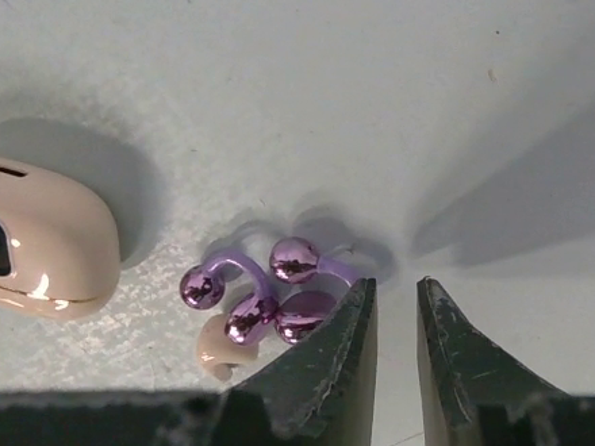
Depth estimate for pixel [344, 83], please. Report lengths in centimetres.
13.4 cm
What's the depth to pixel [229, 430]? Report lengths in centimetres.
3.5 cm
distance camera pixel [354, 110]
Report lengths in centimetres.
13.6 cm
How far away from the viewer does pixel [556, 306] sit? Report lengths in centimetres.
14.6 cm
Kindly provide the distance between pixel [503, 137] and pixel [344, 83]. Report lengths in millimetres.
39 mm
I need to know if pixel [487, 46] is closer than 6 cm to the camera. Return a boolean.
false
